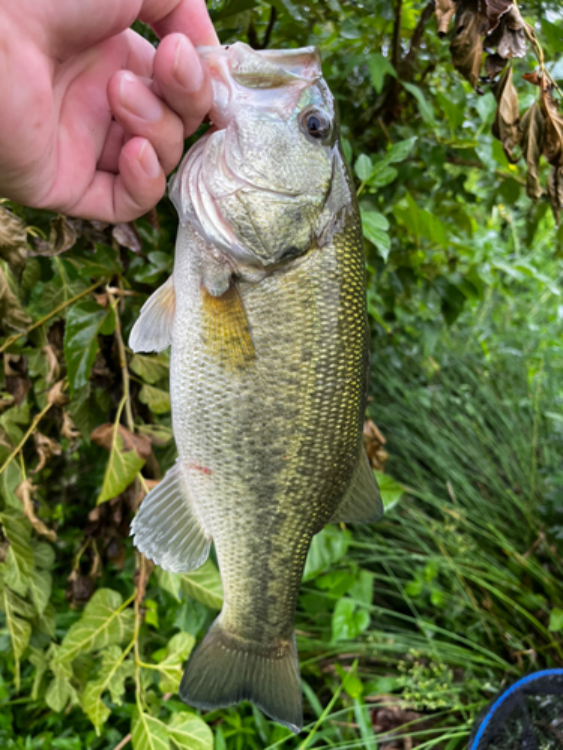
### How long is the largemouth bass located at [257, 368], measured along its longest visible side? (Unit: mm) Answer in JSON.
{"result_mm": 250}

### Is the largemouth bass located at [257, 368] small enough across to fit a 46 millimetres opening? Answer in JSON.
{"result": false}

